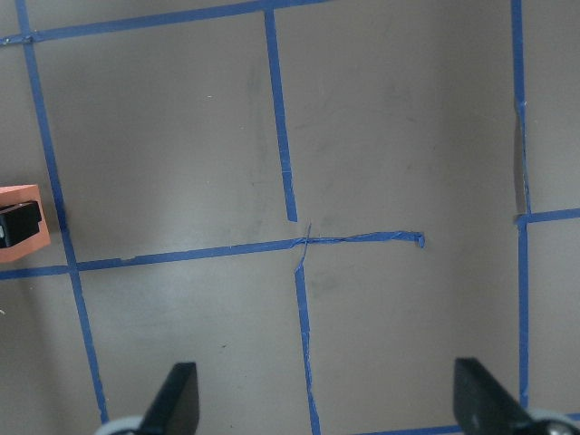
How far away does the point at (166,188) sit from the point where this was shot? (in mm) The depth is 440 mm.
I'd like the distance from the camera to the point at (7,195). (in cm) It's 39.2 cm away.
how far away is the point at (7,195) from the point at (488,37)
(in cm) Best guess: 47.9 cm.
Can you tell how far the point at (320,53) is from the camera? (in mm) Roughly 410 mm from the viewpoint.
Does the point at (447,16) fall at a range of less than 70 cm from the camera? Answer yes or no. yes
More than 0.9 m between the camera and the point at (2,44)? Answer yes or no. no
